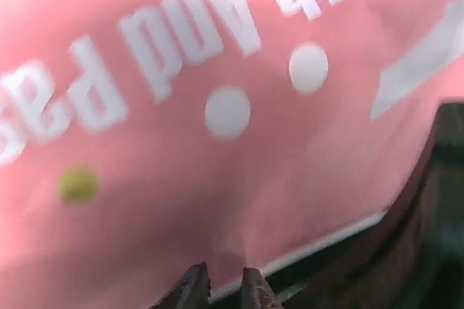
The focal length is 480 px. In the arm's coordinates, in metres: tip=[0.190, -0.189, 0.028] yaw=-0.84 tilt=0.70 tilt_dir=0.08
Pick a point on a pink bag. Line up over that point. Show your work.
Pink bag: at (229, 85)
Going straight down, the gripper lands at: (206, 259)
Gap right in the picture ≈ 0.009 m
Gap up in the picture ≈ 0.056 m
Picture right, in the arm's axes = (cos(yaw), sin(yaw)) = (cos(-0.84), sin(-0.84)) = (0.667, -0.745)
Picture up, in the arm's axes = (-sin(yaw), cos(yaw)) = (0.745, 0.667)
Move = gap right × picture right + gap up × picture up = 0.009 × (0.667, -0.745) + 0.056 × (0.745, 0.667) = (0.048, 0.031) m
Goal = tip + move = (0.190, -0.189) + (0.048, 0.031) = (0.238, -0.158) m
Distance to move = √(0.048² + 0.031²) = 0.057 m
Already lined up (within 0.02 m)? 0.057 ≥ 0.02, so no
